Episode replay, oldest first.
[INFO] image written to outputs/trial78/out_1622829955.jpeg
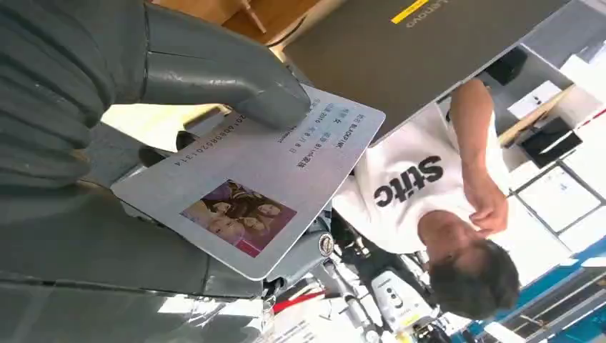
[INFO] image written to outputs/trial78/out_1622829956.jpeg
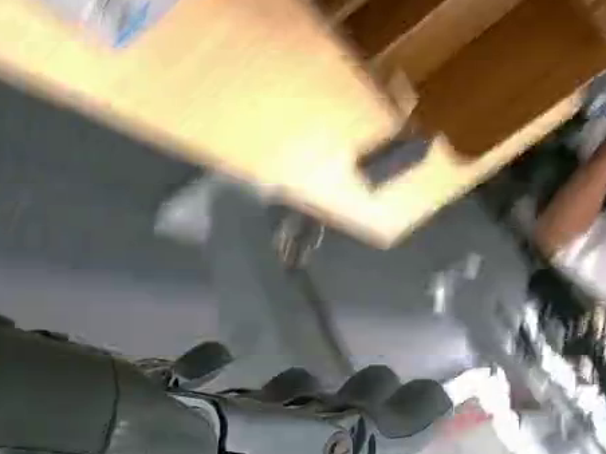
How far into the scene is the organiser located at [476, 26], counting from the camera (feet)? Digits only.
1.1
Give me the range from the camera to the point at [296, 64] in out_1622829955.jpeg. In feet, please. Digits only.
1.5
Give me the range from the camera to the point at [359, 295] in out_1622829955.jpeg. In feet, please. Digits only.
7.7
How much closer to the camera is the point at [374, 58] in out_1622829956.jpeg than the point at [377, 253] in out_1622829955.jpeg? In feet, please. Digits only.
6.6
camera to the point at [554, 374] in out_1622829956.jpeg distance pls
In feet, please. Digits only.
7.7
